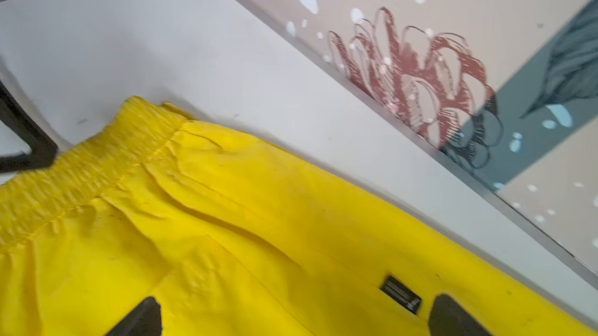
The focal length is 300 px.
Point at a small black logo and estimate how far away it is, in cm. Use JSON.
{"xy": [401, 292], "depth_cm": 26.2}
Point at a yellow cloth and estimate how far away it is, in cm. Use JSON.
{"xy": [244, 223], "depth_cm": 25.6}
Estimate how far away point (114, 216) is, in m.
0.23
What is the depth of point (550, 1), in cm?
27.5
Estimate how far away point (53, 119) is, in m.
0.29
